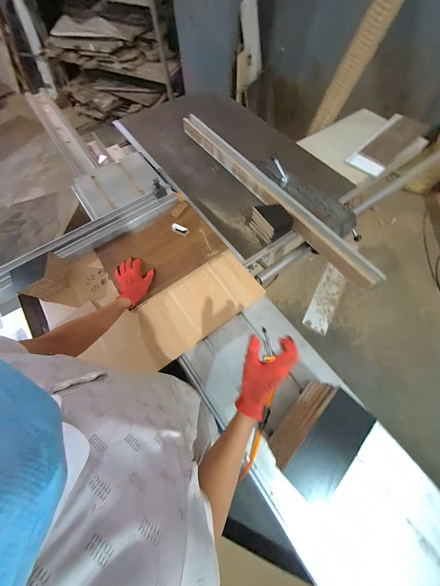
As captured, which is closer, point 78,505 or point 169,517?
point 78,505

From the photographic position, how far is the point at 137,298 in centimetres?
64.1

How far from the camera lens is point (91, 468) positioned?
0.535 feet

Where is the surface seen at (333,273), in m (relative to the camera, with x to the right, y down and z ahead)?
(0.944, -0.162, 1.594)

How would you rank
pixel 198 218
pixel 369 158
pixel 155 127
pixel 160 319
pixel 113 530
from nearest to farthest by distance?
pixel 113 530
pixel 160 319
pixel 198 218
pixel 369 158
pixel 155 127

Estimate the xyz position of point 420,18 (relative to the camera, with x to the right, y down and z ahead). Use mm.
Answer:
(1159, -1587, 1101)

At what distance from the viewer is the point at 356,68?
83.8 centimetres

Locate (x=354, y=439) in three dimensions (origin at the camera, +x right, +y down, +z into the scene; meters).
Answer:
(0.286, 0.312, 0.406)

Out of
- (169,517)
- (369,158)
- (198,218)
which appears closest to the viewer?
(169,517)

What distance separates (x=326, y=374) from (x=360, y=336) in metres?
1.166

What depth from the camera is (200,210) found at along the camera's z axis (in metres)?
0.858

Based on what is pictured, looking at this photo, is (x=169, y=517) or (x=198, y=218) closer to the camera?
(x=169, y=517)

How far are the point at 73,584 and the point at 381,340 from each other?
2015 millimetres

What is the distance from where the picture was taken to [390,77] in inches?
53.48

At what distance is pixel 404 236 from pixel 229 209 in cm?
186.2

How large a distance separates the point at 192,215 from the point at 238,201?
0.227 m

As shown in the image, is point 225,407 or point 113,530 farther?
point 225,407

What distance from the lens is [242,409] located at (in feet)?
1.230

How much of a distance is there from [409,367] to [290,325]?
1409 mm

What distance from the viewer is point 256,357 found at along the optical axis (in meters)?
0.399

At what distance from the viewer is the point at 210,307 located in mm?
685

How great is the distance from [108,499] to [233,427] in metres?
0.267

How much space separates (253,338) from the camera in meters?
0.412
